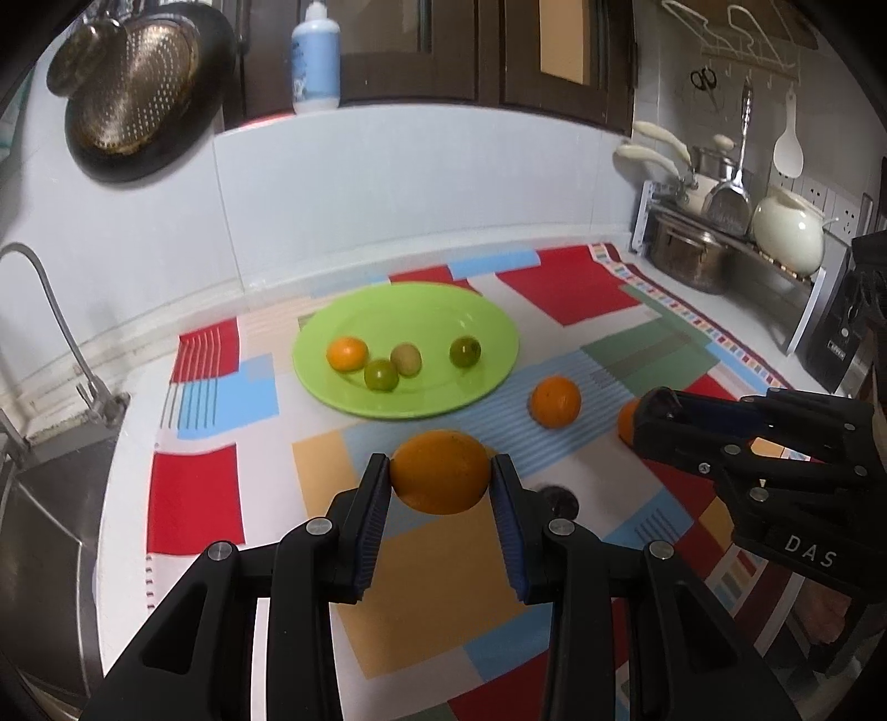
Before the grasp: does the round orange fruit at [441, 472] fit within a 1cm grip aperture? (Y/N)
N
